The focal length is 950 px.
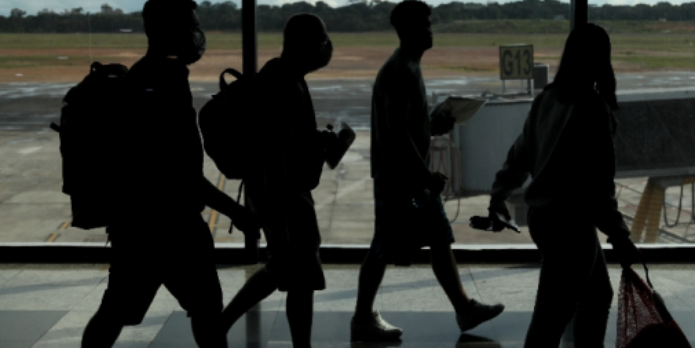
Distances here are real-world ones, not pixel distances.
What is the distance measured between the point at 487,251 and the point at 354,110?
1.52 metres

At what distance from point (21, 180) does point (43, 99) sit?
27.7 inches

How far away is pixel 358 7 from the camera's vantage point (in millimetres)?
7171

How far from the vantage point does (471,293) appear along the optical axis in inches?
240

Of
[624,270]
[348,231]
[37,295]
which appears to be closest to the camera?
[624,270]

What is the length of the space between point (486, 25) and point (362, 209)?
5.95 ft

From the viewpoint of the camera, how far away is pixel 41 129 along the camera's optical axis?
7.64 metres

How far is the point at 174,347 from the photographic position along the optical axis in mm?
4945

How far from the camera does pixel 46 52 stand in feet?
24.0

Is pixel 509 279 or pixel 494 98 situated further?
pixel 494 98

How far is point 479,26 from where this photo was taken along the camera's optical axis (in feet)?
23.7

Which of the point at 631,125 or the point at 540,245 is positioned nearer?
the point at 540,245

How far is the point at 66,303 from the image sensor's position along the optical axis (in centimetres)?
588

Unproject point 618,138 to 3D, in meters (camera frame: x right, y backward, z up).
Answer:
(2.57, -8.90, 0.34)

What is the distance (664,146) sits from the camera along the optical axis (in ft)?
27.4

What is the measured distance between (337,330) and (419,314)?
1.96 feet

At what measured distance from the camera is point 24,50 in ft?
24.0

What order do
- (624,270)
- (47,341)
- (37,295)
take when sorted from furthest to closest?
1. (37,295)
2. (47,341)
3. (624,270)

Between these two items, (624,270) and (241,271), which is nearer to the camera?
(624,270)

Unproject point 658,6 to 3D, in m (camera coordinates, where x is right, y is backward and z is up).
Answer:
(2.37, -7.16, 1.28)

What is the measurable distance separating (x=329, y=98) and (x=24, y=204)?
2.58 metres

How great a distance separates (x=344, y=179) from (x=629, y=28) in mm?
2602

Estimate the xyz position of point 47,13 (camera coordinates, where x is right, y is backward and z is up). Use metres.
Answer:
(-2.24, -7.16, 1.20)
